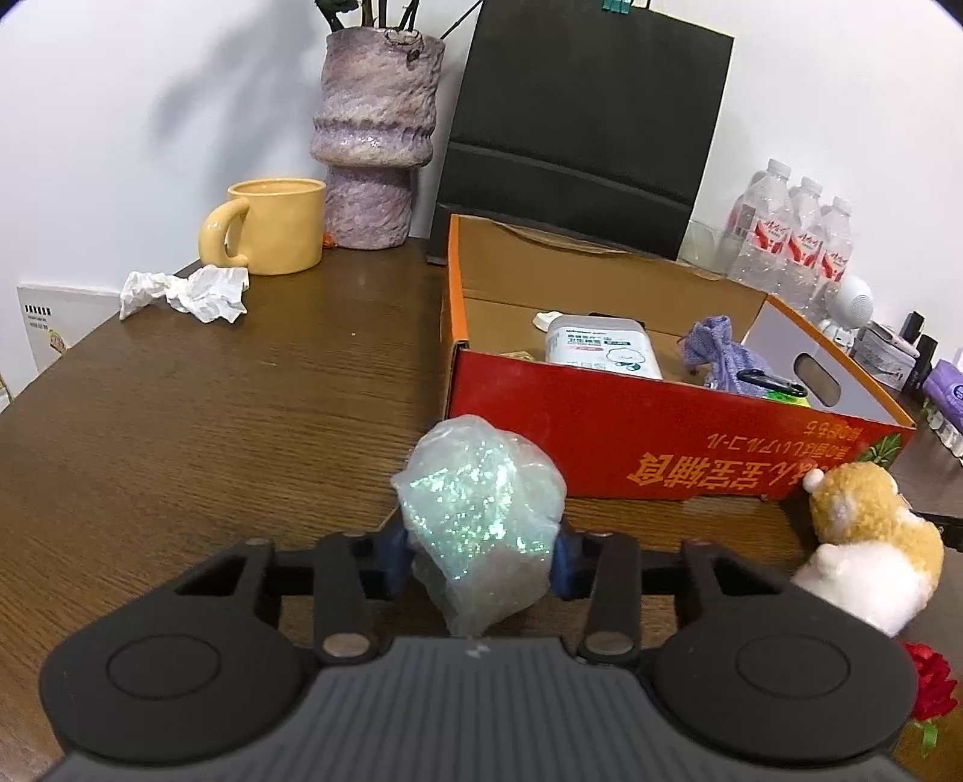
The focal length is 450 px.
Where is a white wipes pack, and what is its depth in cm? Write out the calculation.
Location: (599, 346)
Edges: (545, 334), (653, 351)
Apparent size = √((653 − 545)² + (351 − 334)²) = 109 px
Physical size ≈ 6.3 cm
Depth = focal length × physical size / apparent size = 450 × 6.3 / 109 = 26.0 cm
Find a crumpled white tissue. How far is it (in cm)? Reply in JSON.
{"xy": [187, 292], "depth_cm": 28.1}
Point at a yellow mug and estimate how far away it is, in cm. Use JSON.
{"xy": [271, 226], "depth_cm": 33.4}
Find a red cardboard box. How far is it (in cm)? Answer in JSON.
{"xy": [662, 446], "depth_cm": 18.5}
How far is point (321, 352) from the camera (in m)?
0.272
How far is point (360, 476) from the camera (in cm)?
19.5
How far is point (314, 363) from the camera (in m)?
0.260
